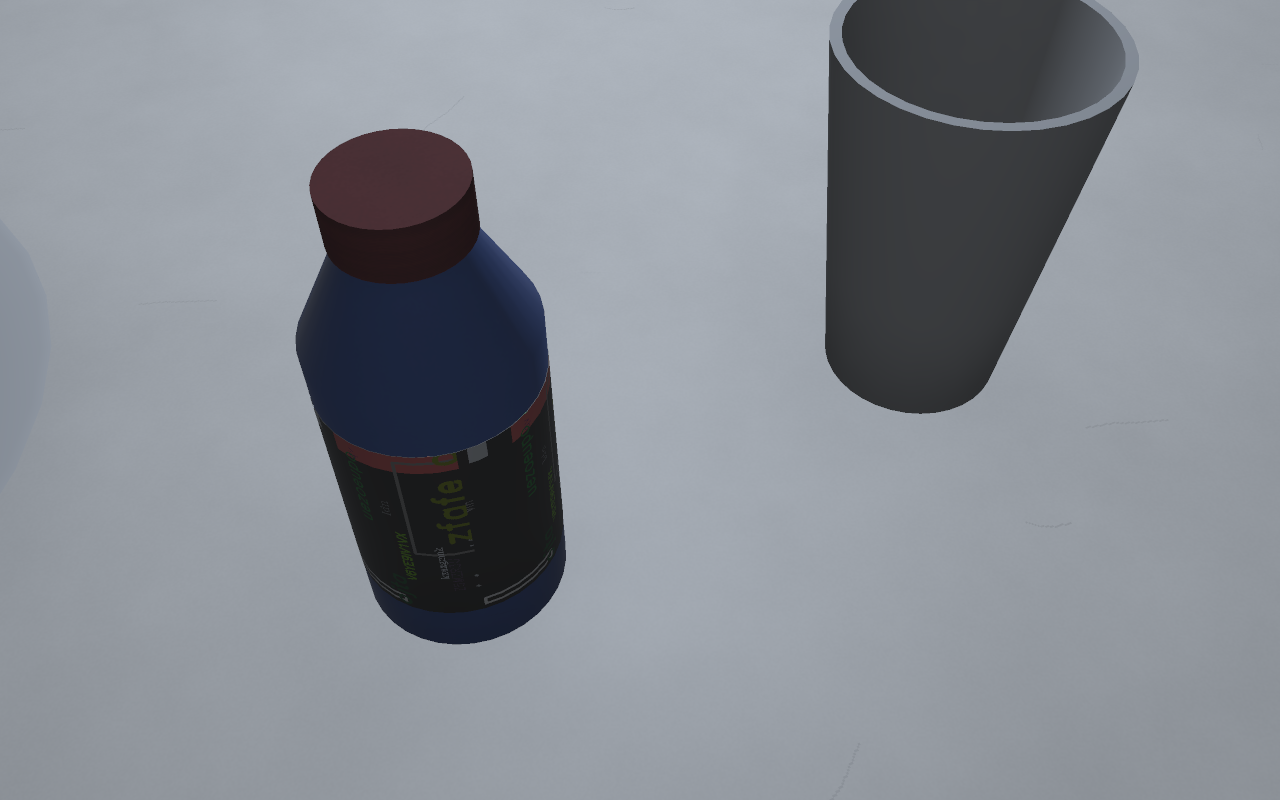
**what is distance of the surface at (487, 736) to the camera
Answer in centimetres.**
Approximately 28.0 centimetres.

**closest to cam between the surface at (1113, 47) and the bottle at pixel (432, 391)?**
The bottle at pixel (432, 391).

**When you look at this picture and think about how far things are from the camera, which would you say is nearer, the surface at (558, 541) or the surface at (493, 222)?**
The surface at (558, 541).

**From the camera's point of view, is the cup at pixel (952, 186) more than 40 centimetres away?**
Nope.

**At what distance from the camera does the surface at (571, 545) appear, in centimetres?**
Approximately 31.6 centimetres.

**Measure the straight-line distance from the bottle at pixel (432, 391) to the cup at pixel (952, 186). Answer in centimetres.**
Approximately 13.0 centimetres.

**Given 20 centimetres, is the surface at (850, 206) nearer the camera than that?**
Nope.

